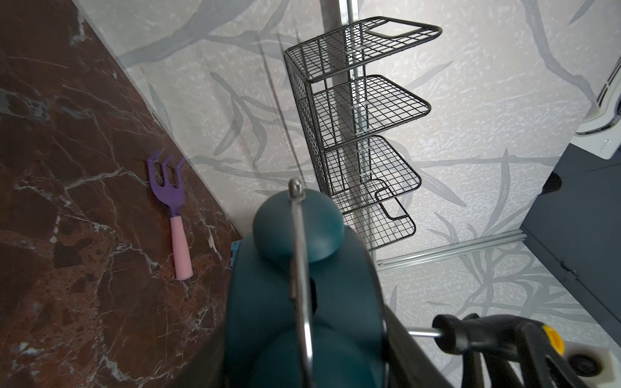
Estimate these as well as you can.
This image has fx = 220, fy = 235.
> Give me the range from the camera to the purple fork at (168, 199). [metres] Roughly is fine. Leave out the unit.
0.38
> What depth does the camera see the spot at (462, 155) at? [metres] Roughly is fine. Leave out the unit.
0.59
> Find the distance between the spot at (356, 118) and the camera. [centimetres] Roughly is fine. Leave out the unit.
45
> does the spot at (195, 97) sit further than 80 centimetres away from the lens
no
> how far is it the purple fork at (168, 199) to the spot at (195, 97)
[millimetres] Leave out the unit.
197
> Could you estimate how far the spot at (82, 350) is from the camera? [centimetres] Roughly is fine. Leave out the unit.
23
